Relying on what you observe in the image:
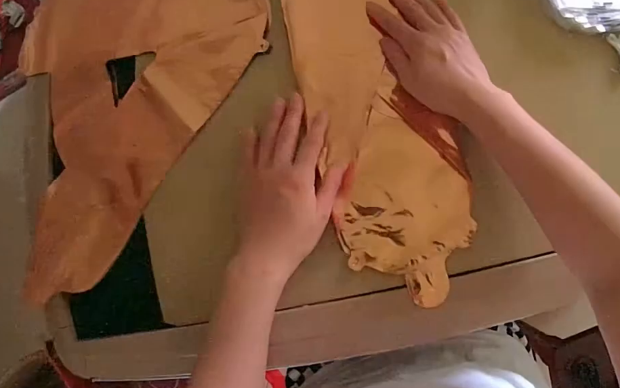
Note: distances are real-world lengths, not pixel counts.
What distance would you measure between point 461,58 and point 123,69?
36.4 cm

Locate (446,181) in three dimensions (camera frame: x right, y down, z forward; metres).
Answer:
(0.126, -0.012, 0.372)

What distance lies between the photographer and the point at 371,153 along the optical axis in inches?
15.24

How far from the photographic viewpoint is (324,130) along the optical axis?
1.276ft

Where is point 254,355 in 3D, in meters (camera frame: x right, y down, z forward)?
(-0.052, 0.134, 0.334)

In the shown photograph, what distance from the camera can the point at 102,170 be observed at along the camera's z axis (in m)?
0.424

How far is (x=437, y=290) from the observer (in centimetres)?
36.3

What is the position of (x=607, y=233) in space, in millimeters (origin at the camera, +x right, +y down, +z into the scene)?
(216, 27, 249)

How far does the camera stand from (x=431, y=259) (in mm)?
367

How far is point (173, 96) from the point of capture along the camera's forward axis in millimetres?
411

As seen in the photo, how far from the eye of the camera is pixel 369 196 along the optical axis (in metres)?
0.384

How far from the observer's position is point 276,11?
41.2 centimetres

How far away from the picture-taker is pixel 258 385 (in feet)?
1.129
